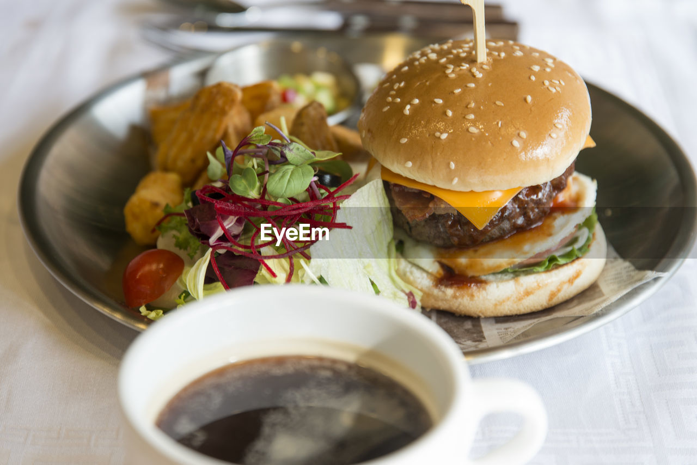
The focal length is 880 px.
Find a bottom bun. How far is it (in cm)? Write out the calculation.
Pixel: (510, 288)
Edges: (422, 299), (600, 271)
Span in pixels = √((600 − 422)² + (299 − 271)²) = 180 px
Physical span ≈ 7.6 cm
Distance from the camera = focal length × physical span ÷ span in pixels = 880 × 7.6 ÷ 180 = 37.2 cm
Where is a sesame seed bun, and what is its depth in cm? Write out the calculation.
Pixel: (477, 117)
Edges: (358, 121), (590, 113)
Span in pixels = √((590 − 358)² + (121 − 113)²) = 232 px
Physical span ≈ 9.5 cm
Distance from the camera = focal length × physical span ÷ span in pixels = 880 × 9.5 ÷ 232 = 36.0 cm
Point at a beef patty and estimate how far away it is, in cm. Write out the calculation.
Pixel: (458, 227)
Edges: (395, 220), (550, 206)
Span in pixels = √((550 − 395)² + (220 − 206)²) = 156 px
Physical span ≈ 6.7 cm
Distance from the camera = focal length × physical span ÷ span in pixels = 880 × 6.7 ÷ 156 = 37.8 cm
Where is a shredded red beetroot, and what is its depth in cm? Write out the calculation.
Pixel: (275, 218)
Edges: (223, 228), (338, 210)
Span in pixels = √((338 − 223)² + (228 − 210)²) = 116 px
Physical span ≈ 4.9 cm
Distance from the camera = focal length × physical span ÷ span in pixels = 880 × 4.9 ÷ 116 = 37.2 cm
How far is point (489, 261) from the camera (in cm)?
37.6
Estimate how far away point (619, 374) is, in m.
0.338
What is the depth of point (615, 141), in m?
0.456
